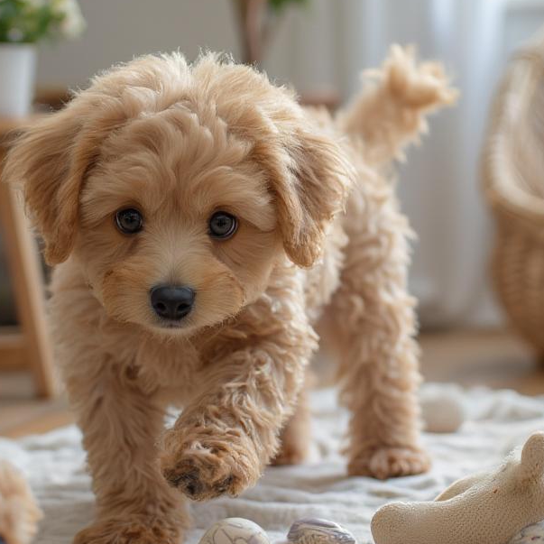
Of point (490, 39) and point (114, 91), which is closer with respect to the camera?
point (114, 91)

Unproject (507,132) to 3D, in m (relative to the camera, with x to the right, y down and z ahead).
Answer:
(0.86, -0.51, 4.24)

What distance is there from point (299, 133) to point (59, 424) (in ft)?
5.09

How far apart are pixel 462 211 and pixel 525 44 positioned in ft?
2.55

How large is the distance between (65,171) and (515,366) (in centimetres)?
261

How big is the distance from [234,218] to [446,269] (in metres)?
3.27

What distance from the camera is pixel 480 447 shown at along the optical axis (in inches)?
105

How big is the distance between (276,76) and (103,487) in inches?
135

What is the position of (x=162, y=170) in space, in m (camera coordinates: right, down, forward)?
(-0.17, -0.16, 1.77)

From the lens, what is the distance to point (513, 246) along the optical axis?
3945 millimetres

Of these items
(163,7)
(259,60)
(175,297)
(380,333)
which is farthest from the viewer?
(163,7)

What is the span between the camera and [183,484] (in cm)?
165

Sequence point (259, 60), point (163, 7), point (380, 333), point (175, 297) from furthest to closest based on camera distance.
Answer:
point (163, 7) > point (259, 60) > point (380, 333) > point (175, 297)

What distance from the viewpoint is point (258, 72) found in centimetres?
206

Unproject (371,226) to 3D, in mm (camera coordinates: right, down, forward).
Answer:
(208, -95, 2407)

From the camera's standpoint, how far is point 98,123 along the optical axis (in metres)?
1.84

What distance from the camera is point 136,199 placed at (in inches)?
70.7

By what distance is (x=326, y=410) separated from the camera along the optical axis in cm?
327

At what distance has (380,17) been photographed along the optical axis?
4.90m

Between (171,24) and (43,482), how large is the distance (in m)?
3.18

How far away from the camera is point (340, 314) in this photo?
2.43 m

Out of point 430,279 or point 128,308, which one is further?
point 430,279

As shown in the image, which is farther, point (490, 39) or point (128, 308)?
point (490, 39)
